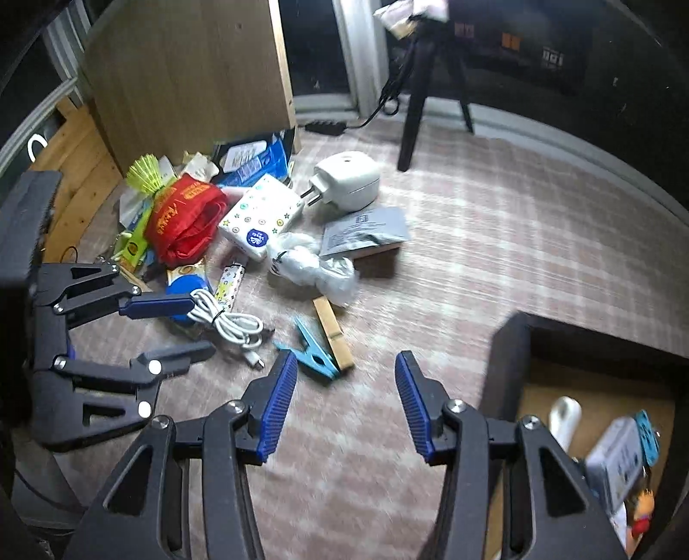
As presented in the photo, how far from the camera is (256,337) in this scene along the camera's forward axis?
0.210 metres

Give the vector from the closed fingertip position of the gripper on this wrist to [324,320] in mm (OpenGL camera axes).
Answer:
(-16, 12, -68)

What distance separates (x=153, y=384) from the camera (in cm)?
11.1

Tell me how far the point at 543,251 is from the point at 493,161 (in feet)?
0.462

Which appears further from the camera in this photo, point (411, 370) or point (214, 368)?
point (214, 368)

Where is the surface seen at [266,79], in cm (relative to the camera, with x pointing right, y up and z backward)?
(-9.8, 25.9, -24.4)

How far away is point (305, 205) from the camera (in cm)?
27.4

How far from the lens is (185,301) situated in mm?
166

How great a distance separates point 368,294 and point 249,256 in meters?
0.125

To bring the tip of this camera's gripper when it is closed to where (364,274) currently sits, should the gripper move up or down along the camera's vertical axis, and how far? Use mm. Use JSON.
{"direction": "up", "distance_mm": 48}

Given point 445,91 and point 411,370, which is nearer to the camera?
point 411,370

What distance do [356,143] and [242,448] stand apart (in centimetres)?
35.3

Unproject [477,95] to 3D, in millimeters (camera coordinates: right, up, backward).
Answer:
(205, 298, -293)

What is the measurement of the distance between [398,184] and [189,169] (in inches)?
12.04

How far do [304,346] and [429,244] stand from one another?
0.455 feet

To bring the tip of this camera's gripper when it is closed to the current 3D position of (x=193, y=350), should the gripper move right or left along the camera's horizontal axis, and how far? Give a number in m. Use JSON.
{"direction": "left", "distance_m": 0.096}

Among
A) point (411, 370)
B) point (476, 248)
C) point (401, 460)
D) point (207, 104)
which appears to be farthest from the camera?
point (207, 104)

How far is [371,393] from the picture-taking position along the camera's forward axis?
179 mm

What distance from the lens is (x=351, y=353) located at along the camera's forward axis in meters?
0.195

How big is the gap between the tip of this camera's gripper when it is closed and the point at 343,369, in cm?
6.5

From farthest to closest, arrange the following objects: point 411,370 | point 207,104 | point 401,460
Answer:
point 207,104 → point 401,460 → point 411,370

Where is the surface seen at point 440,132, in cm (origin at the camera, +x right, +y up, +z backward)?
(13.3, 21.7, -31.0)

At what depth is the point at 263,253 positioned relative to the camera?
0.231 meters

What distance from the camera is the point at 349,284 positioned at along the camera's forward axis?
0.657 ft

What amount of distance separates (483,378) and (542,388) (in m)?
0.054

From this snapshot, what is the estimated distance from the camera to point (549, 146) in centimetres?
27.4

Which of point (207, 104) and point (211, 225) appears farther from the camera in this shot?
point (207, 104)
